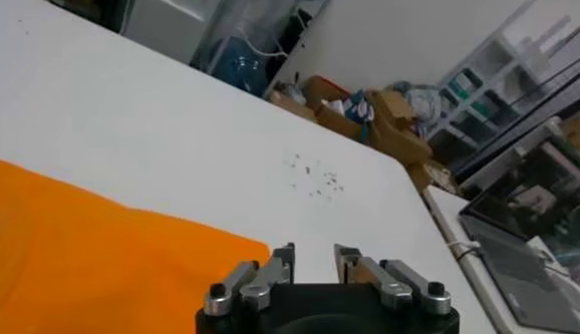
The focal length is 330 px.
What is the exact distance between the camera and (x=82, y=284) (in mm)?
243

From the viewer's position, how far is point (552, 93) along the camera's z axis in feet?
7.654

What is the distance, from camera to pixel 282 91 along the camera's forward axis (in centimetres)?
203.9

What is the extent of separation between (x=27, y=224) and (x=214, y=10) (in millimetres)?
1425

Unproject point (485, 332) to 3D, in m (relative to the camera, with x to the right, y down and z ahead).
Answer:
(0.322, 0.272, 0.521)

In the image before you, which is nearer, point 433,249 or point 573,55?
point 433,249

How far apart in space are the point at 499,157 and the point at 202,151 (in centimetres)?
238.8

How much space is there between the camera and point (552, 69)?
94.77 inches

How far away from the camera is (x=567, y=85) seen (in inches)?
89.28

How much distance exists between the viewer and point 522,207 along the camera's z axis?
0.804 meters

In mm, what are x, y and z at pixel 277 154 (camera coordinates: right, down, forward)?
(-19, -18, 509)

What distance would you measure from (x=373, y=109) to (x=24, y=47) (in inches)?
83.20

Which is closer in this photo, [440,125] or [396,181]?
[396,181]

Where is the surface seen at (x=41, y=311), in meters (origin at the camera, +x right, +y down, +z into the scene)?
(-0.165, 0.096, 0.219)

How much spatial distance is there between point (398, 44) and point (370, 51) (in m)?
0.196

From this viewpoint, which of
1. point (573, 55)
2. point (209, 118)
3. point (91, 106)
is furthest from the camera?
point (573, 55)

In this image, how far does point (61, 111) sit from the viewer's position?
0.336 meters

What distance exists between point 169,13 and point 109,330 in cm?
146.7

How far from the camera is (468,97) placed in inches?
91.55

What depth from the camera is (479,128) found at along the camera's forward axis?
2.567 meters

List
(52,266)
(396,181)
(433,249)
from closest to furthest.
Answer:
(52,266)
(433,249)
(396,181)

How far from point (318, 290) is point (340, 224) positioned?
32.2 cm

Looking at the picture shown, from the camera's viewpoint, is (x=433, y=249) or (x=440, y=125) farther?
(x=440, y=125)
